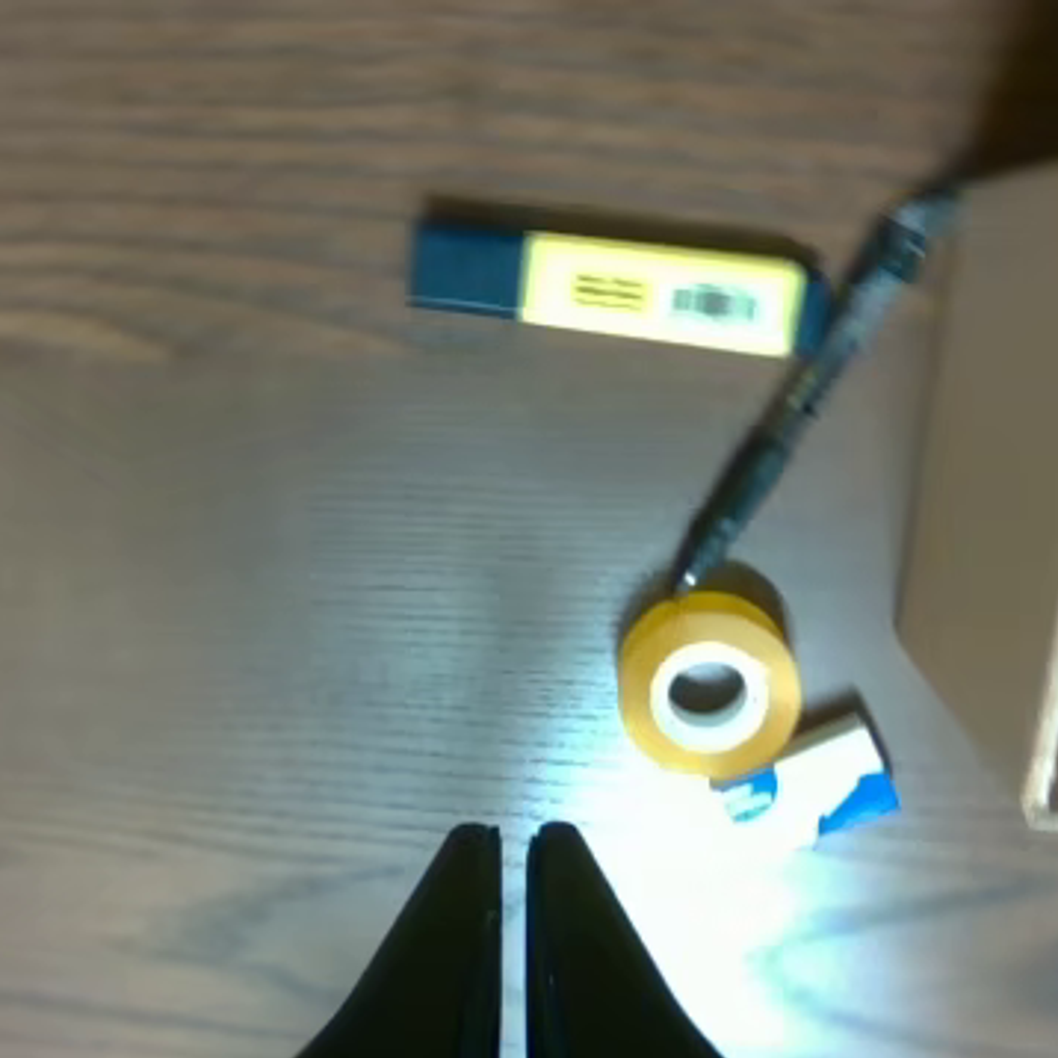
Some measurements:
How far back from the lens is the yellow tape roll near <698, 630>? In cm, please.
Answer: 28.6
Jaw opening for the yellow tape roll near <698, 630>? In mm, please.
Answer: 54
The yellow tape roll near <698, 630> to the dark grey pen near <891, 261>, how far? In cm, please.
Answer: 11.7
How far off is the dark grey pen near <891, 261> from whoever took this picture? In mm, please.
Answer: 265
